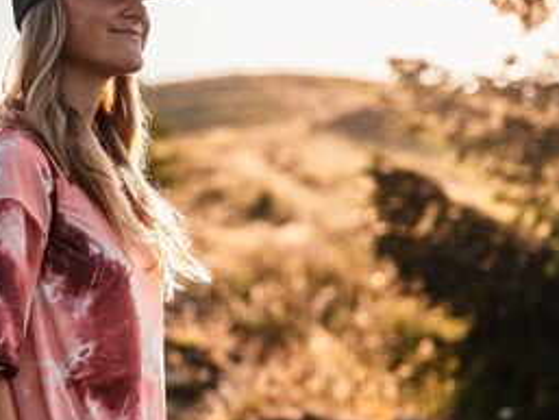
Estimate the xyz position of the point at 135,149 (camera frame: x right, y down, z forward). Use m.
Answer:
(-0.38, -0.16, 3.02)

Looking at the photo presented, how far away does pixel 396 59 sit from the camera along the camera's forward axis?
28.1 feet

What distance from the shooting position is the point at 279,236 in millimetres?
17591

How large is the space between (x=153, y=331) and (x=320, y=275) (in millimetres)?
12103

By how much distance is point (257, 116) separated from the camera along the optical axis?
2853 inches

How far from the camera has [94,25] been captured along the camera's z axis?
105 inches

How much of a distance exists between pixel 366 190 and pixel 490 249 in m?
1.26

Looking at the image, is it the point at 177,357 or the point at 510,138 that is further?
the point at 177,357

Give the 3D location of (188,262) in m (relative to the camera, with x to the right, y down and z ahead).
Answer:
(-0.23, 0.13, 2.81)

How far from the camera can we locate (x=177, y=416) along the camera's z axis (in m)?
9.41

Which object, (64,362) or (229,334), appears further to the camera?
(229,334)

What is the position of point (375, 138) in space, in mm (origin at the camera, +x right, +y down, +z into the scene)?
(4739, -3546, 56498)

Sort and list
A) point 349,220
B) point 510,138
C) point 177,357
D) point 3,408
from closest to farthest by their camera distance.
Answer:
point 3,408 < point 510,138 < point 177,357 < point 349,220

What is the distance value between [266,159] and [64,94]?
104 feet

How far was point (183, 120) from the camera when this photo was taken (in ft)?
263

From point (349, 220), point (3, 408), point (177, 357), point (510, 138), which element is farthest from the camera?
point (349, 220)

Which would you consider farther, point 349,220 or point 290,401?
point 349,220

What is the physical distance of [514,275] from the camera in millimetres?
8530

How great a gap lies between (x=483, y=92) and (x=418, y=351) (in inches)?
105

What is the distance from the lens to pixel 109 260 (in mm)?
2462

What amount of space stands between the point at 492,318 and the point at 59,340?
6.71m

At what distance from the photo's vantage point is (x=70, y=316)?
239 cm

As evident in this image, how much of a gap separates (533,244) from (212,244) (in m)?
7.80
